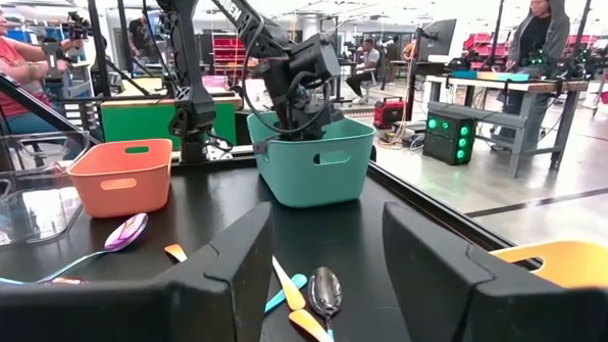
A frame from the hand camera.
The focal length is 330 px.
lens-to-spot at pixel (85, 98) distance ... 1.89 m
the spot at pixel (596, 156) camera distance ... 3.70 m
the spot at pixel (332, 320) z distance from camera ... 0.31 m
nearer of the spot at pixel (395, 115) and the spot at pixel (559, 178) ... the spot at pixel (559, 178)
camera range to the spot at pixel (374, 114) ... 4.80 m
the spot at pixel (408, 107) range from camera ... 4.50 m
